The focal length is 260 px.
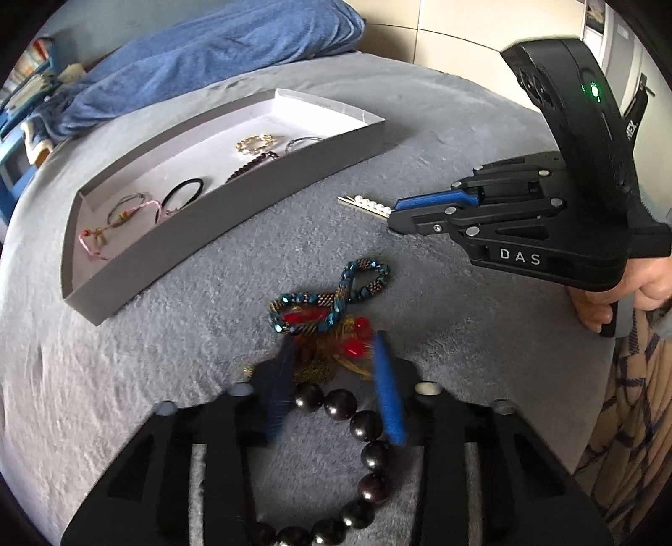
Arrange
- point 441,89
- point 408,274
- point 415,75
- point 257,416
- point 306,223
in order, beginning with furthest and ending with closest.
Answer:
point 415,75 > point 441,89 > point 306,223 > point 408,274 > point 257,416

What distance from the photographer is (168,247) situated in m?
0.14

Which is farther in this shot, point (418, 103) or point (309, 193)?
point (418, 103)

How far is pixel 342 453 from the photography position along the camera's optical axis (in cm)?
9.4

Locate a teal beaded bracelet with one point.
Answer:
(336, 294)

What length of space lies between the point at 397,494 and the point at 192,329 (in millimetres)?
133

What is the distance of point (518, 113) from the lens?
40.5 centimetres

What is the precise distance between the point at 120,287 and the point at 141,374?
0.06 metres

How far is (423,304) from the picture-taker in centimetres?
13.7

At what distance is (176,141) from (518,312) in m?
0.37

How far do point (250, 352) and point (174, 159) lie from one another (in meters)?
0.26

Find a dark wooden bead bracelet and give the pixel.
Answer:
[365, 458]

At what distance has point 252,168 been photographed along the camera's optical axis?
0.21 m

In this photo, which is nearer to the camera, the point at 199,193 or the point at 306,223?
the point at 306,223

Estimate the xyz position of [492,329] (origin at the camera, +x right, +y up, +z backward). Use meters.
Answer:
(0.089, -0.029, -0.126)

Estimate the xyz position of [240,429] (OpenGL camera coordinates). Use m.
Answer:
(-0.028, -0.044, -0.062)

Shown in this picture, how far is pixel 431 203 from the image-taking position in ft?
0.51

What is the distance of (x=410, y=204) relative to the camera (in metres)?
0.17

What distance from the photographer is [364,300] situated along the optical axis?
139 mm
